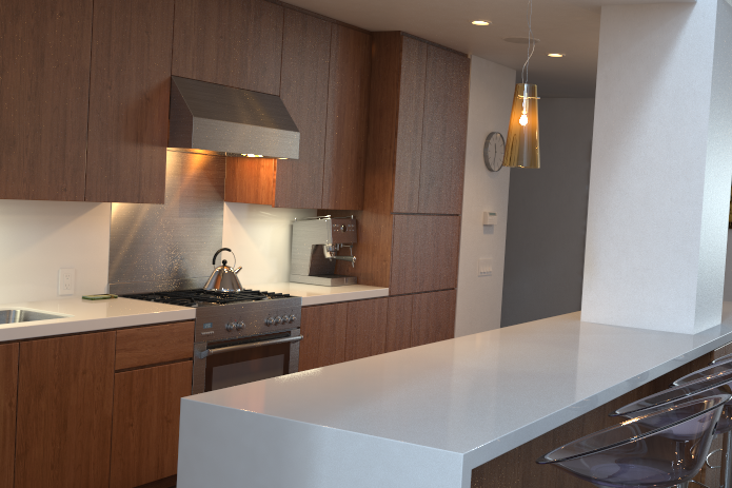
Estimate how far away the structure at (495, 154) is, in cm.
714.1
